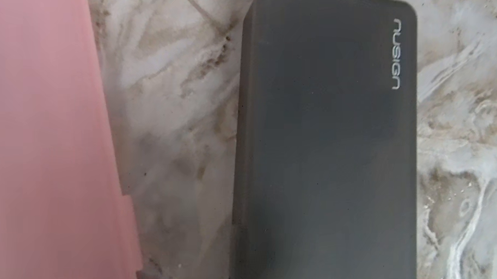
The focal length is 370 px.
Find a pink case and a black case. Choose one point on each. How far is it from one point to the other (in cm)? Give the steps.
Pink case: at (9, 216), depth: about 11.9 cm
Black case: at (325, 193), depth: about 13.5 cm
Offset across the image: about 10.8 cm
Depth offset = 13.5 - 11.9 = 1.6 cm
Straight-line distance = sqrt(offset across the image^2 + depth offset^2) = sqrt(10.8^2 + 1.6^2) = 10.9 cm
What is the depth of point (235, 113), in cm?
15.8
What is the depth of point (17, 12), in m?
0.127
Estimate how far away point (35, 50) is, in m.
0.126
